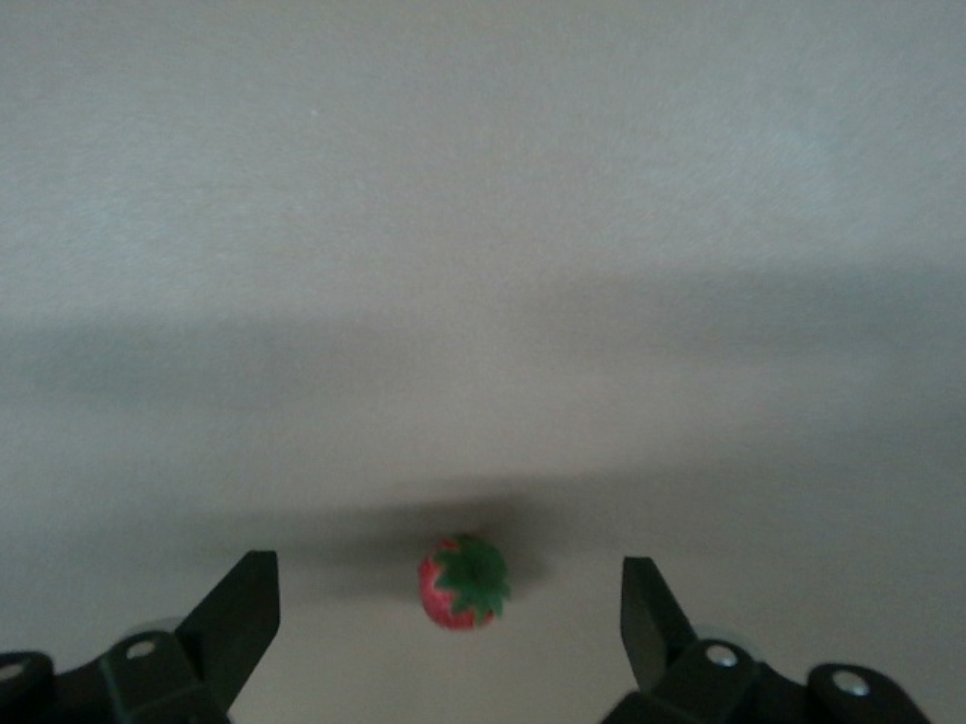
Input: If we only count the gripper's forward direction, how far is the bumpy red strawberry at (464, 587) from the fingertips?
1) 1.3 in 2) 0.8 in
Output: 1
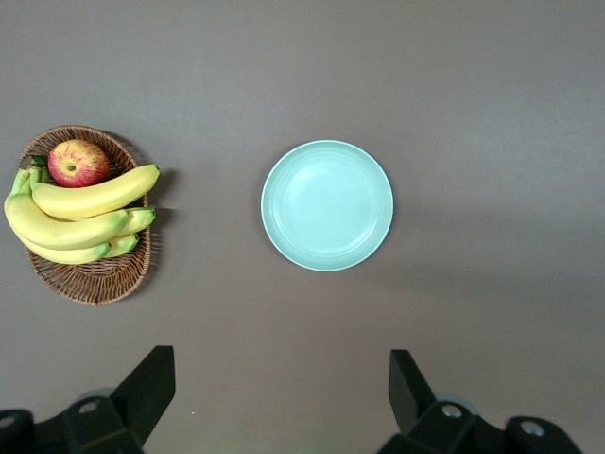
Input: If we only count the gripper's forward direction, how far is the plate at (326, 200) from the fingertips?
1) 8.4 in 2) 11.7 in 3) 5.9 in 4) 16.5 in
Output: 4
